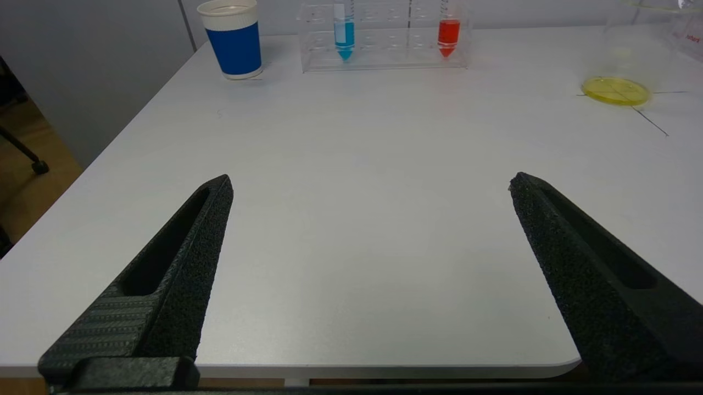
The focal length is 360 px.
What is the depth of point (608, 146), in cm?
35.7
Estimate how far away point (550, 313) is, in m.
0.227
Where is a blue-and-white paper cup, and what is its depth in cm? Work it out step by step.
Pixel: (230, 17)
Edges: (210, 41), (259, 37)
Apparent size = √((259 − 210)² + (41 − 37)²) = 49 px
Actual size ≈ 6.5 cm
Depth = focal length × actual size / apparent size = 360 × 6.5 / 49 = 47.8 cm
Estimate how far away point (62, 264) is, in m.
0.278
